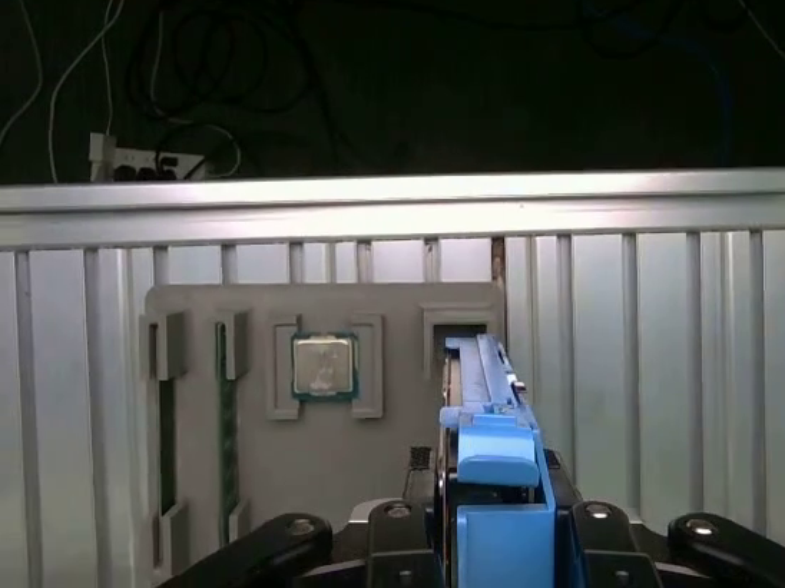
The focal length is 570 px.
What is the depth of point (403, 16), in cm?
115.5
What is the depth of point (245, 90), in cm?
115.4
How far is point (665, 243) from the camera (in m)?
0.34
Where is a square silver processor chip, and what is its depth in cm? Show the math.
Location: (321, 358)
Edges: (324, 335), (324, 398)
Apparent size = 398 - 335 = 63 px
Actual size: about 3.6 cm
Distance = focal length * actual size / apparent size = 570 * 3.6 / 63 = 32.6 cm
